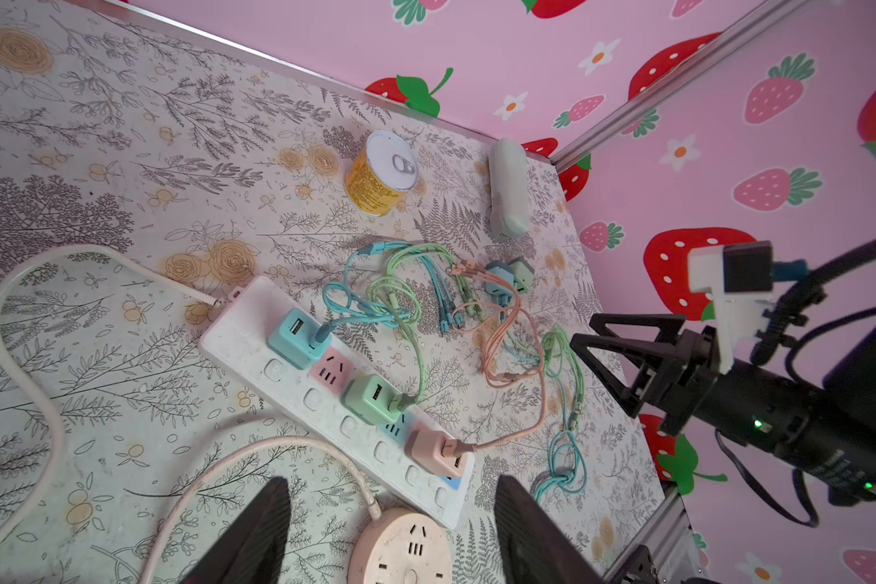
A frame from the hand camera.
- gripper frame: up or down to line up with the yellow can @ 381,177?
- up
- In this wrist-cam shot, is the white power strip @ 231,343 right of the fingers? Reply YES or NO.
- NO
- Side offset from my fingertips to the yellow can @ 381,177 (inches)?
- 0.4 in left
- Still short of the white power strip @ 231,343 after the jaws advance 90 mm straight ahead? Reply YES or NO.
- YES
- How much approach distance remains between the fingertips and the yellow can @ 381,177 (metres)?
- about 0.330 m
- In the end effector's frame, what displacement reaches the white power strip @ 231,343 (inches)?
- 5.1 in left, 2.3 in down, 6.6 in forward
